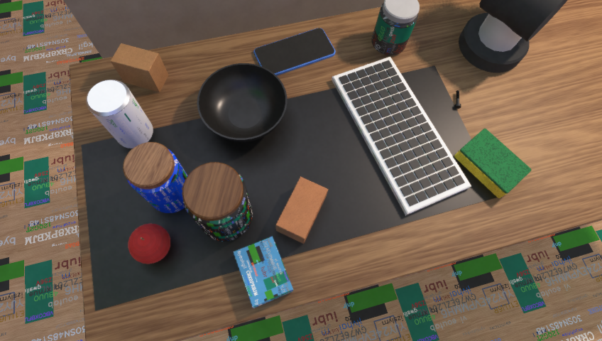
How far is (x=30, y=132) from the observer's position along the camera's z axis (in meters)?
1.463

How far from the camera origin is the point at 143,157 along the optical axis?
1.804ft

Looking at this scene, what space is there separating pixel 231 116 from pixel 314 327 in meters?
0.814

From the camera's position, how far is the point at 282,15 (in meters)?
1.056

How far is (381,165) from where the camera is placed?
68.7 cm

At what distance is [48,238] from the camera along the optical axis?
1.316 metres

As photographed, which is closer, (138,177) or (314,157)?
(138,177)

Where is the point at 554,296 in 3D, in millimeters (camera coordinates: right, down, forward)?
(853, 425, 1304)

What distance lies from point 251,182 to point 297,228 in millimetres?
126

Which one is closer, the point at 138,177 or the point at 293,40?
the point at 138,177

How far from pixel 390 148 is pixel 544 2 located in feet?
1.129

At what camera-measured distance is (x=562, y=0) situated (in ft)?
2.072

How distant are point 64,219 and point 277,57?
40.87 inches

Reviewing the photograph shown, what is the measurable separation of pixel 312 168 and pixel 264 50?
0.886 ft

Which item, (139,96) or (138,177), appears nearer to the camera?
(138,177)

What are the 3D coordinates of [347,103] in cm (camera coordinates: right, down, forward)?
(8.8, -12.7, 73.3)

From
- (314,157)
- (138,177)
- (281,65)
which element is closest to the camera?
(138,177)

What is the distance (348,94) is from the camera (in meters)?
0.736

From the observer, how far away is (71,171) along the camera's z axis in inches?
55.49

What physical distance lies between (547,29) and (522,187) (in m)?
0.390

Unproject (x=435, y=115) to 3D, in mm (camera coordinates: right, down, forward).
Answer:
(259, -106, 745)

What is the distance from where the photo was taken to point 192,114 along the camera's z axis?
2.391 feet

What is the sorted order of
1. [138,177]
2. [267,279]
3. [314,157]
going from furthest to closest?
[314,157], [267,279], [138,177]
